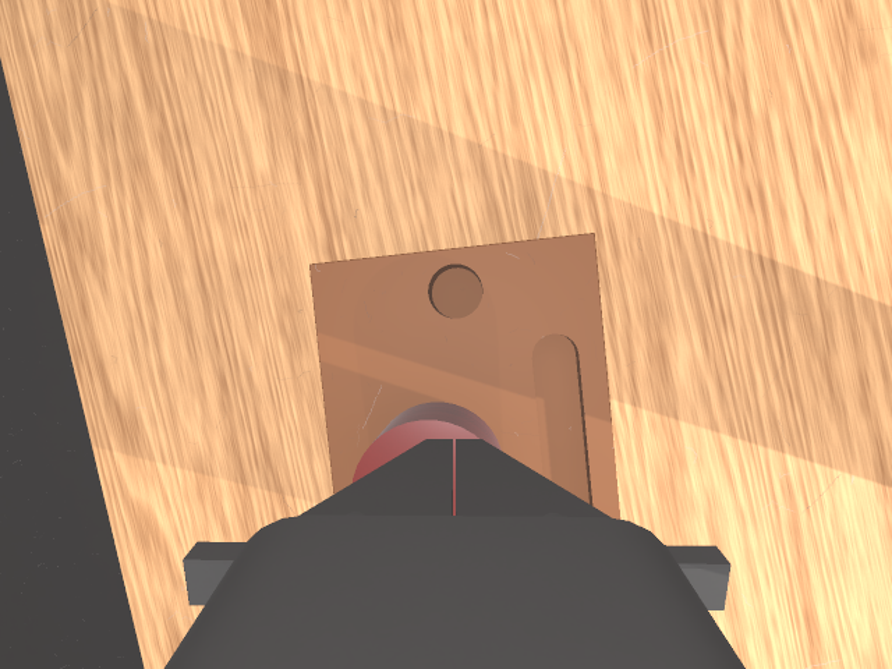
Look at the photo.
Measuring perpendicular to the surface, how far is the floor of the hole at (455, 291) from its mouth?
1.5 cm

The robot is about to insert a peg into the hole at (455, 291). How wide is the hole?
2.1 cm

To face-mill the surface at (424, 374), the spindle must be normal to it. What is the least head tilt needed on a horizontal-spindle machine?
90°

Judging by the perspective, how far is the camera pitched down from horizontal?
86°

